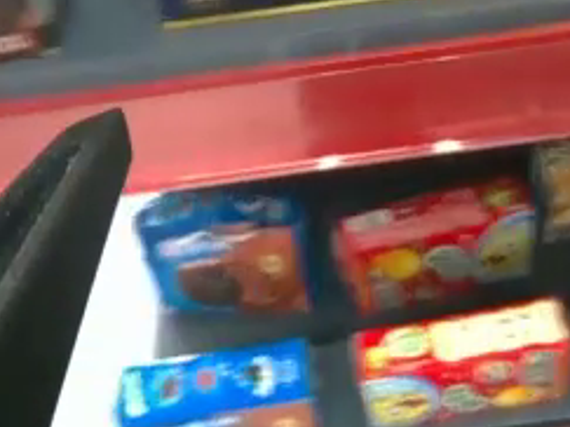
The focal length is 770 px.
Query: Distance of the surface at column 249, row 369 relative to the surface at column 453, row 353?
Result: 133 mm
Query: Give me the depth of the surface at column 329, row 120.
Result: 253 mm
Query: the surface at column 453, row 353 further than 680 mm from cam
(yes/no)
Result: no
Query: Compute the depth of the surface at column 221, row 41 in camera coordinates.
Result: 254 mm
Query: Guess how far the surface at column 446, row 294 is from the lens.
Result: 593 mm
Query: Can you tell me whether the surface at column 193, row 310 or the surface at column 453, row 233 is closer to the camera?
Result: the surface at column 453, row 233
